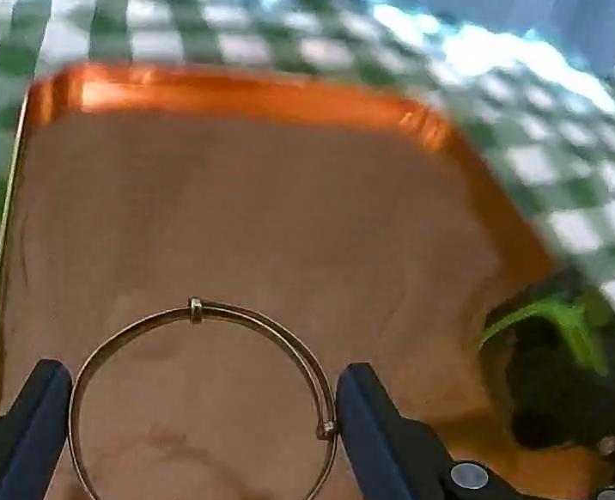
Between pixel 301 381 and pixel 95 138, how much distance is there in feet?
0.499

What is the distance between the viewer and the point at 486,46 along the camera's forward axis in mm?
507

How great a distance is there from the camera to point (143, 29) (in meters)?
0.322

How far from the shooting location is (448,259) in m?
0.257

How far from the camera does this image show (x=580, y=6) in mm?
475

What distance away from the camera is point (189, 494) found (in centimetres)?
14.5

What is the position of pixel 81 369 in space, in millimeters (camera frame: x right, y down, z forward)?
(-73, 40, 159)

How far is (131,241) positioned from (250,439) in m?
0.093

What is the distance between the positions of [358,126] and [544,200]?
13.0 cm

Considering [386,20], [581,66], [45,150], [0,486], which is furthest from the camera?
[581,66]

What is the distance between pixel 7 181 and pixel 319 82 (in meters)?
0.185

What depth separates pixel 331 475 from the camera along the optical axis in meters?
0.164

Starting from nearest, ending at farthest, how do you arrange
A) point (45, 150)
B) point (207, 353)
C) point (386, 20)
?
point (207, 353)
point (45, 150)
point (386, 20)

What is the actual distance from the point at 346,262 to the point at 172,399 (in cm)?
10.2

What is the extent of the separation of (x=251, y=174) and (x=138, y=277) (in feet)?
0.279

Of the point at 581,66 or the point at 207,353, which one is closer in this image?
the point at 207,353

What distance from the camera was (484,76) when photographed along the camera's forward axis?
17.53 inches

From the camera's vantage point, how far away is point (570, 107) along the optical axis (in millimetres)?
466

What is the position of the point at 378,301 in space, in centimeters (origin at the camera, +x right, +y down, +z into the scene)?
(3.1, 2.2, 22.4)

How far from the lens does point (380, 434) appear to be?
92 millimetres

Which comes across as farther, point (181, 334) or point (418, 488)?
point (181, 334)

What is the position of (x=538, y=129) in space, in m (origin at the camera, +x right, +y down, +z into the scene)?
(0.192, -0.094, 0.397)

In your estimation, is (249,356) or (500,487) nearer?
(500,487)
